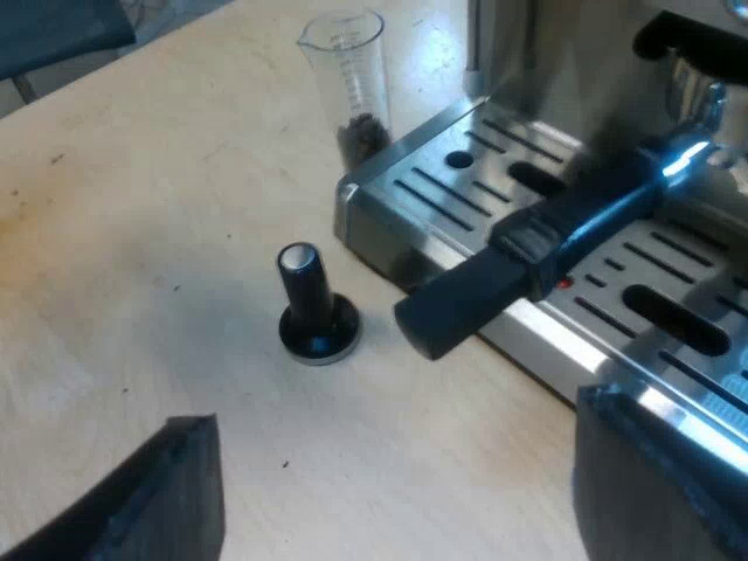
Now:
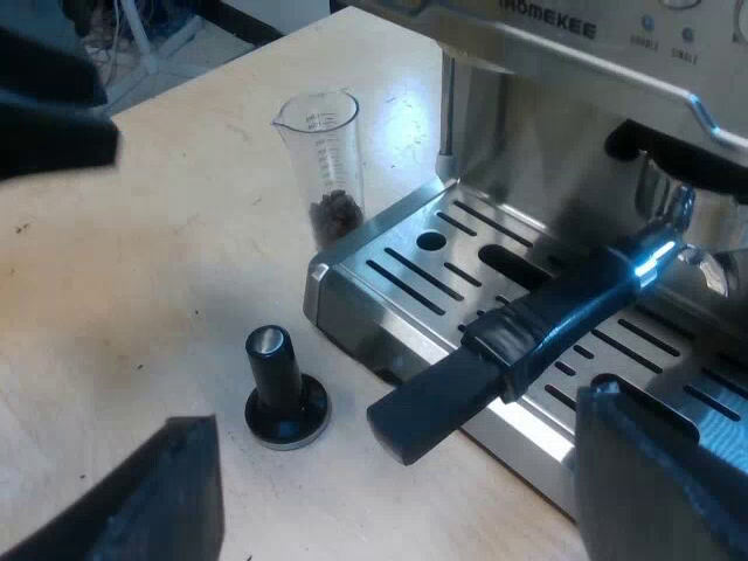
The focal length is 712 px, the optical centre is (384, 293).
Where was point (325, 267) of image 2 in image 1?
[353, 187]
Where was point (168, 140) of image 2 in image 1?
[196, 70]
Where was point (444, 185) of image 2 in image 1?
[472, 103]
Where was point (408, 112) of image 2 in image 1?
[436, 36]
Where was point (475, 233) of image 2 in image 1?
[504, 150]
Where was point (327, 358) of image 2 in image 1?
[357, 279]
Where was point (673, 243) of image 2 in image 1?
[704, 143]
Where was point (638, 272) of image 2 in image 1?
[667, 172]
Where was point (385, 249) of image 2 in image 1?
[412, 169]
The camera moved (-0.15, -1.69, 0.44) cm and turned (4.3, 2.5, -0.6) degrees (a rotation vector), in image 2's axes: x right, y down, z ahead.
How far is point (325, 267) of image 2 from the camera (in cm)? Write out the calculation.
Match in image 1: (353, 187)
Lens distortion: small
Corrected for the turn = (353, 187) rotated by (-4.3, -2.5, 0.6) degrees = (323, 240)
Parallax in y = 240 - 267 = -27 px
Pixels from centre = 240 - 293 = -53 px
Depth = (focal length * move down - pixels from centre * move ahead) / parallax = (712 * (-1.69) - (-53) * 0.44) / (-27) = (-1203.28 - (-23.32)) / (-27) = -1179.96 / (-27) = 43.7 cm
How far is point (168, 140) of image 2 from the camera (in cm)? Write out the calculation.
Match in image 1: (196, 70)
Lens distortion: small
Corrected for the turn = (196, 70) rotated by (-4.3, -2.5, 0.6) degrees = (169, 123)
Parallax in y = 123 - 140 = -17 px
Pixels from centre = 123 - 293 = -170 px
Depth = (focal length * move down - pixels from centre * move ahead) / parallax = (712 * (-1.69) - (-170) * 0.44) / (-17) = (-1203.28 - (-74.8)) / (-17) = -1128.48 / (-17) = 66.4 cm
